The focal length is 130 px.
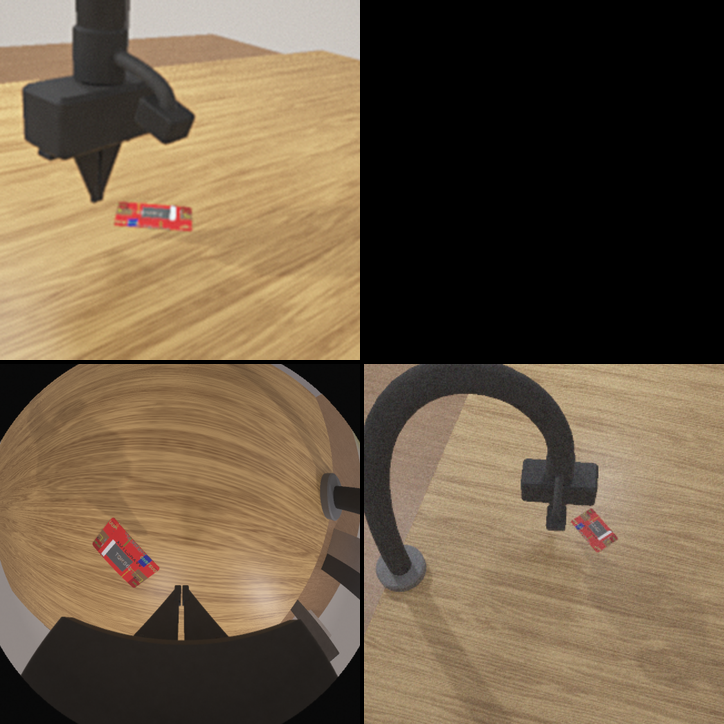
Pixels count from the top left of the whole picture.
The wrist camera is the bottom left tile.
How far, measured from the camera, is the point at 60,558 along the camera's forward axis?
0.158 metres

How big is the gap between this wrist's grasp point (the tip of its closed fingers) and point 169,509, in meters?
0.080

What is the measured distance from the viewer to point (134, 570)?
0.157 m

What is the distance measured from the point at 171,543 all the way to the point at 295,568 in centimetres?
21.3

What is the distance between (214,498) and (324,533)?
24.5 cm

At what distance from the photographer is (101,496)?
0.421 ft

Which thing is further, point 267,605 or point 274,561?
point 267,605

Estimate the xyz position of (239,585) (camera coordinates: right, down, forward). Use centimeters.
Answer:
(8.5, 5.9, 16.4)

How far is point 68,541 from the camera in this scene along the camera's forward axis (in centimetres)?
14.7

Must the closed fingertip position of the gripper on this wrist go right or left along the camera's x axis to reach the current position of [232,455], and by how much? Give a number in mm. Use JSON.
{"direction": "right", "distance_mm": 57}

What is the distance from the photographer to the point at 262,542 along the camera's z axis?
0.470ft

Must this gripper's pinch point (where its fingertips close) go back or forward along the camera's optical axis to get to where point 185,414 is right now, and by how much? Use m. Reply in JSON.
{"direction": "back", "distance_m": 0.021}

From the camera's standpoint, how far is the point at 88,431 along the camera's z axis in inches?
3.76

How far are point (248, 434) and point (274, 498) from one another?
0.087 m

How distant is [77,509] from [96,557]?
0.072 metres

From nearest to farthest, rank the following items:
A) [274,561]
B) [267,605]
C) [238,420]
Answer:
[238,420]
[274,561]
[267,605]

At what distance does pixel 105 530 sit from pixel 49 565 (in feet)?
0.621

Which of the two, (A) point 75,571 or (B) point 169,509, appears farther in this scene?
(A) point 75,571

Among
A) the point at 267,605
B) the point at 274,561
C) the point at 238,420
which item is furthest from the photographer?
the point at 267,605

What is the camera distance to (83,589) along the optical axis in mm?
176

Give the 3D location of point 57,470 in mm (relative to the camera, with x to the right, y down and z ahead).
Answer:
(-192, -115, 111)

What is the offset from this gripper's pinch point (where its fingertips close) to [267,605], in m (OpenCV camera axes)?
(0.161, 0.072, 0.064)

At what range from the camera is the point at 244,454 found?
0.361 feet

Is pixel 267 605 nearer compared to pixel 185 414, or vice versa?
pixel 185 414

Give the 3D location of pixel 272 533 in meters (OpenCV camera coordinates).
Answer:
(0.123, -0.014, 0.139)

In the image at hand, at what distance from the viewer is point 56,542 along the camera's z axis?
14.9 cm

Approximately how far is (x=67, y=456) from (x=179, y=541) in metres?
0.211
